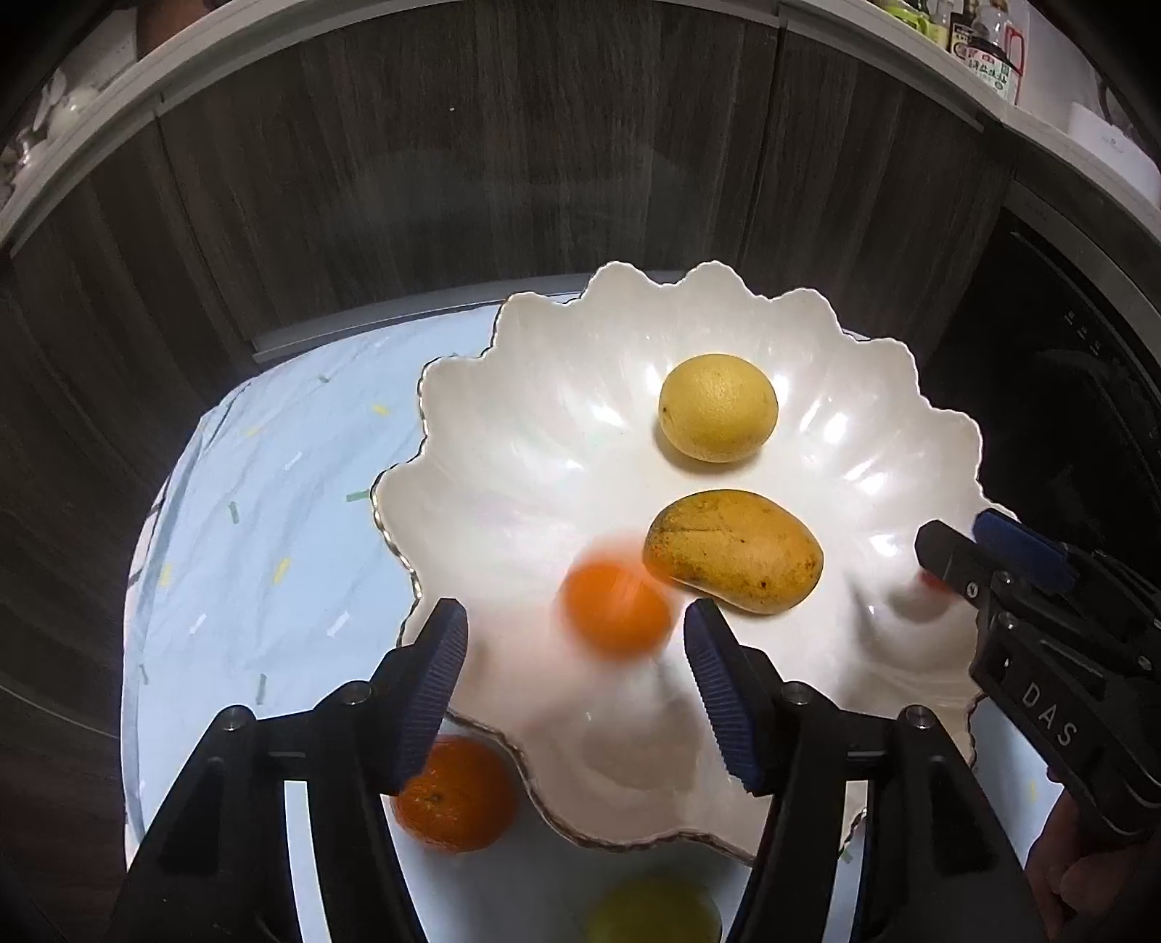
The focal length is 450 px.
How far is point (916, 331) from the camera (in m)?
0.541
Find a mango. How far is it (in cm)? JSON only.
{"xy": [733, 561], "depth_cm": 16.6}
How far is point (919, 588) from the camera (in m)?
0.171
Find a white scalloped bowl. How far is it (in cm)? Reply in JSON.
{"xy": [507, 464], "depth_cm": 20.8}
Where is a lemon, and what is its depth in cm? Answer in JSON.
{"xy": [718, 407], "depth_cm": 19.1}
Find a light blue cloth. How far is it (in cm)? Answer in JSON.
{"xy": [240, 523], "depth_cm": 21.0}
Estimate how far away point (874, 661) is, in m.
0.161
